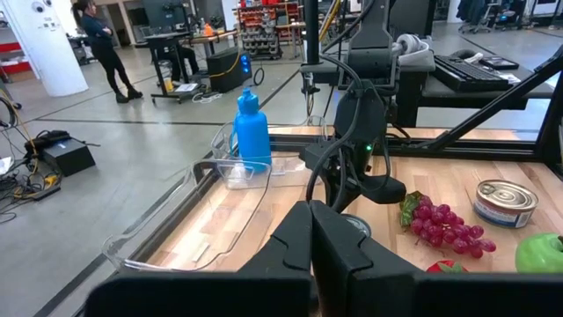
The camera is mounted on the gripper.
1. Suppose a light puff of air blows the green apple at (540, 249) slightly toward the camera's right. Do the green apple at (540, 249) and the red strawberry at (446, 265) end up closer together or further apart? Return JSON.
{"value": "further apart"}
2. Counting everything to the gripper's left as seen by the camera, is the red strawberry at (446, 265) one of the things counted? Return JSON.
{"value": "no"}
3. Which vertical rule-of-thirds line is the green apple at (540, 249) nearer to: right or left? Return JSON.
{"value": "right"}
